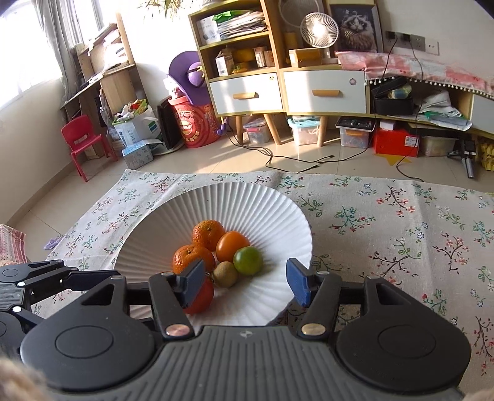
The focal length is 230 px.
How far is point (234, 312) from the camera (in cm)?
17.5
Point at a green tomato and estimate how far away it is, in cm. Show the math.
Position in the image: (247, 259)
Edges: (233, 260), (262, 260)
Apparent size = 262 − 233 = 29 px
Actual size ≈ 2.6 cm
Depth = focal length × actual size ÷ apparent size = 230 × 2.6 ÷ 29 = 20.6 cm
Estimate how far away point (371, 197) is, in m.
0.267
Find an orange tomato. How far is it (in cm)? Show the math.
Position in the image: (232, 241)
Edges: (217, 258), (242, 234)
Apparent size = √((242 − 217)² + (258 − 234)²) = 35 px
Actual size ≈ 3.4 cm
Depth = focal length × actual size ÷ apparent size = 230 × 3.4 ÷ 35 = 22.3 cm
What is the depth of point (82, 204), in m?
1.211
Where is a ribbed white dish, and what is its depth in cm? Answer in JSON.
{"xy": [273, 223], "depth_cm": 23.9}
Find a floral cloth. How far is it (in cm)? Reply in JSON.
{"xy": [426, 237], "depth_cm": 19.7}
